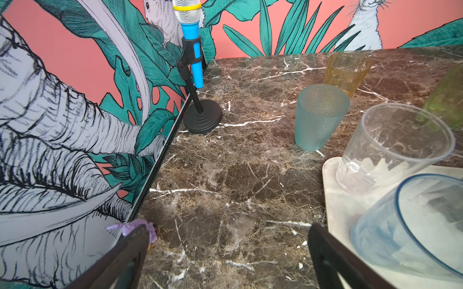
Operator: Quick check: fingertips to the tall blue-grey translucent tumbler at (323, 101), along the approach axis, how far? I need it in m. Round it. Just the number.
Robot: 0.21
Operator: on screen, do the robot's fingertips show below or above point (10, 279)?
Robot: above
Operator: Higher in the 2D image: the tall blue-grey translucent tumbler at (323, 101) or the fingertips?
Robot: the tall blue-grey translucent tumbler at (323, 101)
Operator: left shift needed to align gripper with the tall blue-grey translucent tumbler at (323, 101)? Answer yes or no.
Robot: no
